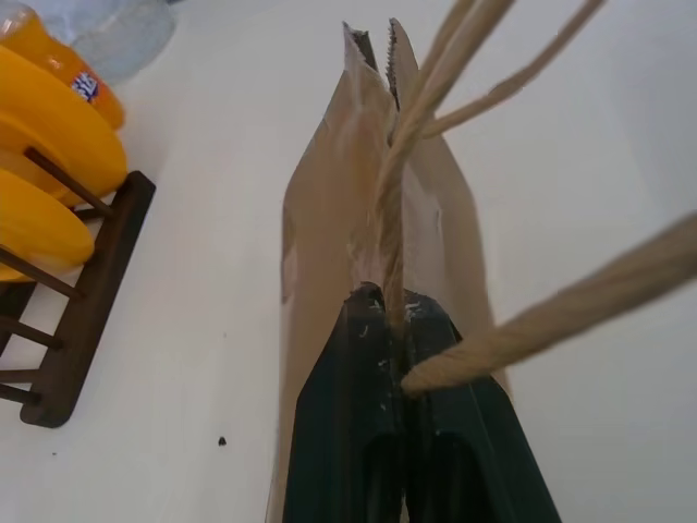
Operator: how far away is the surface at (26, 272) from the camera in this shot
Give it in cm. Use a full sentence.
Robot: The surface at (26, 272) appears at a camera distance of 27.7 centimeters.
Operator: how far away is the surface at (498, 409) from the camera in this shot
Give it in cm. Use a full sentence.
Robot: The surface at (498, 409) appears at a camera distance of 6.2 centimeters.
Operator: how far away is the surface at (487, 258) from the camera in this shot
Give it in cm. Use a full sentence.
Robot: The surface at (487, 258) appears at a camera distance of 23.1 centimeters.
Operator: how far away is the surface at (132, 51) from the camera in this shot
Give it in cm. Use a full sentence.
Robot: The surface at (132, 51) appears at a camera distance of 48.8 centimeters.
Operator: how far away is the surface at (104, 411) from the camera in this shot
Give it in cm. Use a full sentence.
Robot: The surface at (104, 411) appears at a camera distance of 27.4 centimeters.
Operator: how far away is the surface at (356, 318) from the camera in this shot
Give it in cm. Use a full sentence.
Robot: The surface at (356, 318) appears at a camera distance of 7.5 centimeters.
